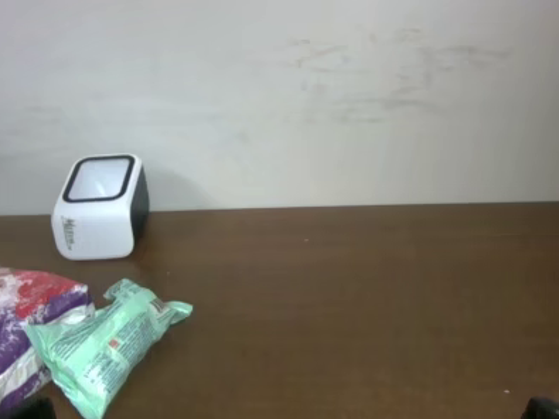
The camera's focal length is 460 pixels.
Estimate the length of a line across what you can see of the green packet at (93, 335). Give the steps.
Physical size ≈ 10.0 cm
Edge pixels: (55, 382), (137, 284)
Apparent size = √((137 − 55)² + (382 − 284)²) = 128 px
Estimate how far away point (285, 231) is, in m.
0.576
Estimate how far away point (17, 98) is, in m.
0.589
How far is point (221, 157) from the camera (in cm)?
61.3
